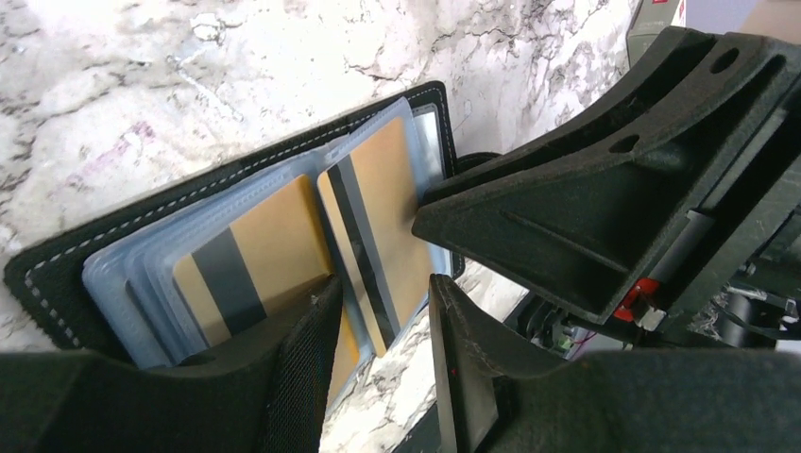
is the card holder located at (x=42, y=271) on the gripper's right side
No.
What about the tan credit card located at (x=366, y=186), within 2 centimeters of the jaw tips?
No.
